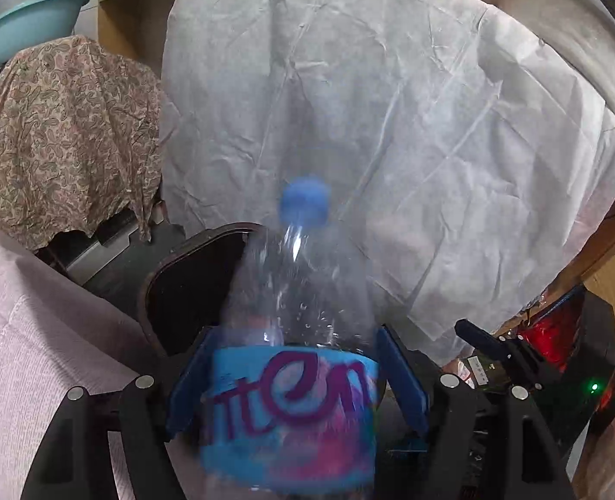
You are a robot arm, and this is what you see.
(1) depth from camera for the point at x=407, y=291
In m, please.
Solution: 0.321 m or so.
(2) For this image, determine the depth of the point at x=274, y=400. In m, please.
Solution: The point at x=274, y=400 sits about 0.069 m away.
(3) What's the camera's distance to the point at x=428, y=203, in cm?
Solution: About 26.3 cm from the camera.
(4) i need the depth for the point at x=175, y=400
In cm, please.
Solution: The camera is 6.4 cm from the point at x=175, y=400.
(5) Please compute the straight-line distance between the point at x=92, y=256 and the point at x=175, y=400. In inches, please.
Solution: roughly 38.1 in
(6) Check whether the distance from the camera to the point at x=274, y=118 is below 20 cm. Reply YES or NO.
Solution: NO.
